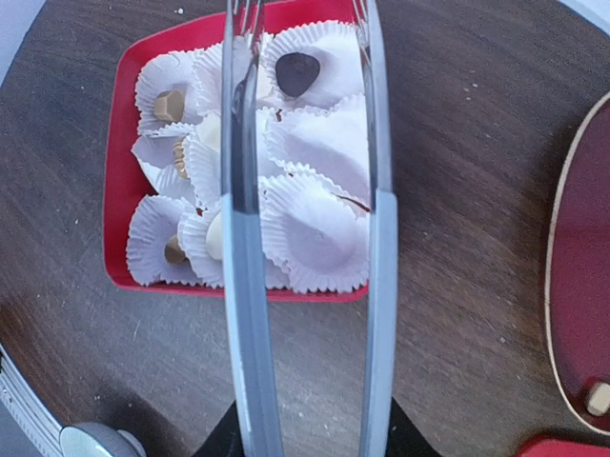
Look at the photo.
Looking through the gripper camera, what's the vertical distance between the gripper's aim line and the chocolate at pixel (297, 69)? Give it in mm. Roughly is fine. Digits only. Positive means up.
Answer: 104
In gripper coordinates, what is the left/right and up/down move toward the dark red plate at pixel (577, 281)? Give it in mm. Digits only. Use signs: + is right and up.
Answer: [197, -23]
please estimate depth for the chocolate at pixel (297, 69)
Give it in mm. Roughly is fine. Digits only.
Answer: 208
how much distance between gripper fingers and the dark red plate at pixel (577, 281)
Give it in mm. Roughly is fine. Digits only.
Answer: 217
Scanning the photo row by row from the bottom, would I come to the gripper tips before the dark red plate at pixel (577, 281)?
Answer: yes
